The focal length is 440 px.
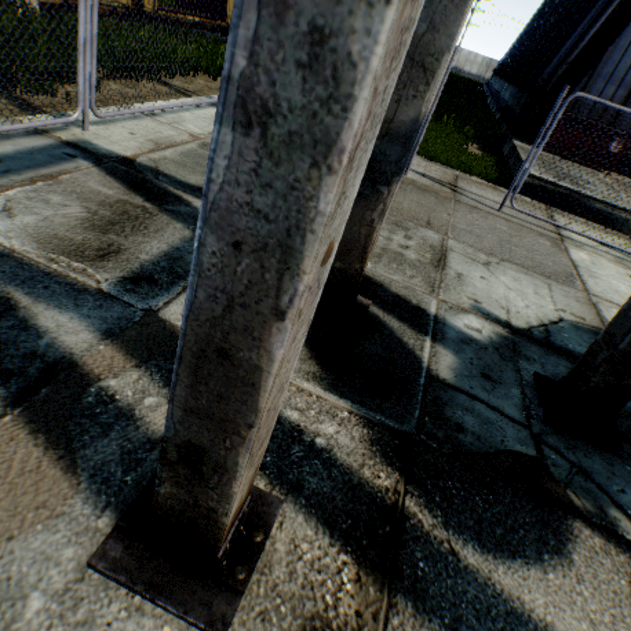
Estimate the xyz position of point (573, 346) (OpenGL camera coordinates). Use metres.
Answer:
(2.65, -0.30, -4.52)

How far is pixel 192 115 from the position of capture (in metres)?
7.27

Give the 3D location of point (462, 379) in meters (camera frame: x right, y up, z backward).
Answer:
(1.17, -0.49, -3.53)

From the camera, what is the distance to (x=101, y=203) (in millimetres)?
4105

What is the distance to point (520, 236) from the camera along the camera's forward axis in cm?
705

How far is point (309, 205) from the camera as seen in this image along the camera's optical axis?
3.15 ft

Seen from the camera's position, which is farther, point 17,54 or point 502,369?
point 17,54

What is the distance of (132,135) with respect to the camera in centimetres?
572

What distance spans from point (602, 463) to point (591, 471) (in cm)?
18

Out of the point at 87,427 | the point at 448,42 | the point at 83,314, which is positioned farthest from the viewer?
the point at 83,314

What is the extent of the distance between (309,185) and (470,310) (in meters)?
3.91

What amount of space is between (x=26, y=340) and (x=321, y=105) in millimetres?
2520

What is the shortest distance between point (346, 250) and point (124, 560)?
2318 mm

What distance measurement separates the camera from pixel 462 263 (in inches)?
214

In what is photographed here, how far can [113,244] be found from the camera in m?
3.64

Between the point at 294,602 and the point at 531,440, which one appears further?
the point at 531,440

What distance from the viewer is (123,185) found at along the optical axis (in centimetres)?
452

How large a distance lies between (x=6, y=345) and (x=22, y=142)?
3220 mm

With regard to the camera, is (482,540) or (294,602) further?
(482,540)

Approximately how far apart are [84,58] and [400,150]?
4.26m

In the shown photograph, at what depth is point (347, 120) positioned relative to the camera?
84cm

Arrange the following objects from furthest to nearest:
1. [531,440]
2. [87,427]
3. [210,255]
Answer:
[531,440], [87,427], [210,255]

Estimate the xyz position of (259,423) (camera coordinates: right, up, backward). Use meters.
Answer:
(-0.17, -0.32, -1.35)
